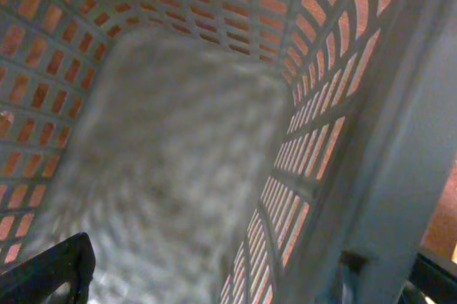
How far left or right should I steer the arm to line up with the grey basket at pixel (396, 118)?
=> Right: 1.6 in.
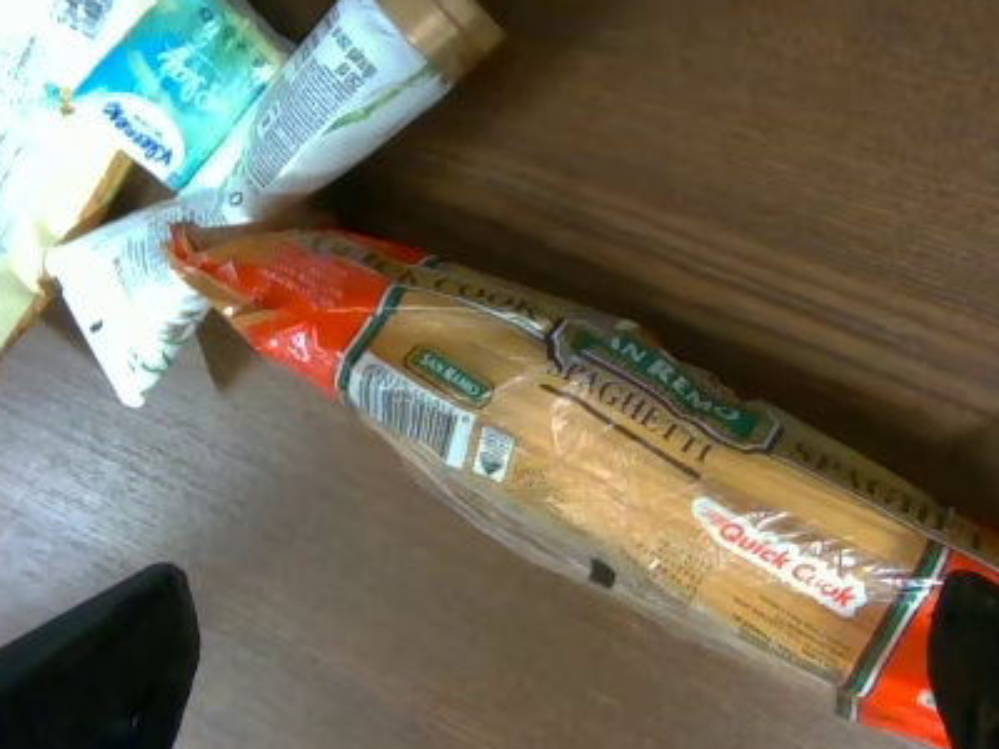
How far left or right should I steer the arm to line up with the spaghetti pack?
=> Right: 0.7 in.
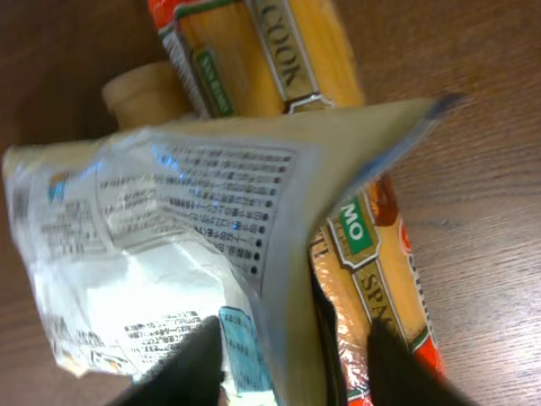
How far left or right should I steer the arm to line up with the tan roll at pixel (144, 96)?
=> Left: 3.0 in.
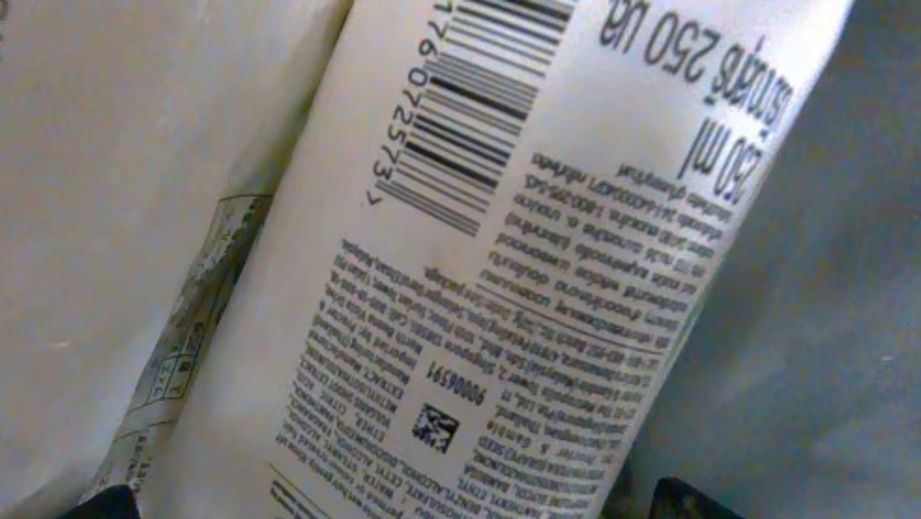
How far left or right should I steer the arm to line up with the white bottle at pixel (510, 338)?
=> Right: 0.5 in.
